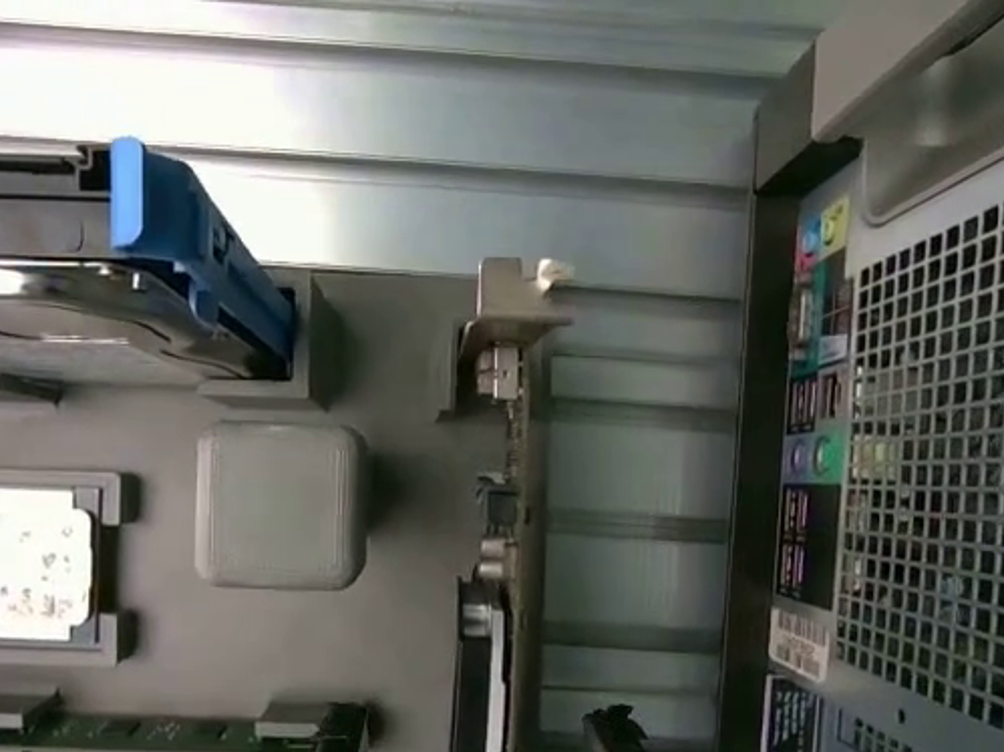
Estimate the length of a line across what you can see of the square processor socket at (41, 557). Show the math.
Actual size ~ 6.3 cm
Endpoints: (39, 661), (44, 472)
Size in pixels = sqrt((44 - 39)**2 + (661 - 472)**2) = 189 px
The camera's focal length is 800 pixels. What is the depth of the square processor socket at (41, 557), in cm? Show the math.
Depth = focal length * actual size / size in pixels = 800 * 6.3 / 189 = 26.7 cm
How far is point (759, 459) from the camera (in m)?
0.26
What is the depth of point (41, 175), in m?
0.12
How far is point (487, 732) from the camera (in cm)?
20.1
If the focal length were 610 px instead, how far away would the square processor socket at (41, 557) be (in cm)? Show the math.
Depth = focal length * actual size / size in pixels = 610 * 6.3 / 189 = 20.3 cm
